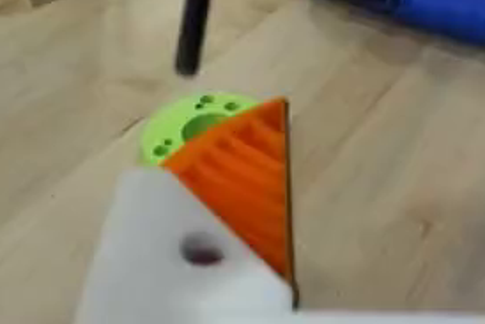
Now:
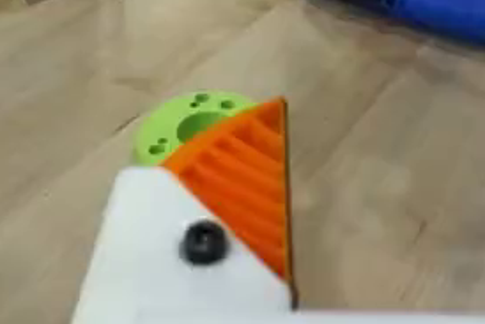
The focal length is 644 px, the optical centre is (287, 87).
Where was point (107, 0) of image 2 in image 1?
[112, 2]
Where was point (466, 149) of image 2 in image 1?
[471, 150]
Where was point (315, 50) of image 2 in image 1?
[320, 51]
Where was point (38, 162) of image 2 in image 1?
[43, 163]
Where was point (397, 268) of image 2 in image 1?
[402, 269]
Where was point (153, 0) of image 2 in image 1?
[158, 2]
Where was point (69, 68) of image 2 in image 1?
[75, 69]
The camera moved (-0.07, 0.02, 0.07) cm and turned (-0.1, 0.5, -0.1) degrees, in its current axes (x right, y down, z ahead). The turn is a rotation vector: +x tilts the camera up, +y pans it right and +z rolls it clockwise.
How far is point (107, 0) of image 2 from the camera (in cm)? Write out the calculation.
In image 1: (112, 2)
Lens distortion: small
Without the rotation = (112, 2) rotated by (0.1, -0.5, 0.1) degrees = (106, 0)
Shift in x = 106 - 107 = -1 px, too small to triangulate
Estimated depth ≈ 59.3 cm
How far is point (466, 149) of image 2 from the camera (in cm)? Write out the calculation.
In image 1: (471, 150)
Lens distortion: small
Without the rotation = (471, 150) rotated by (0.1, -0.5, 0.1) degrees = (465, 149)
Shift in x = 465 - 466 = -1 px, too small to triangulate
Estimated depth ≈ 43.1 cm
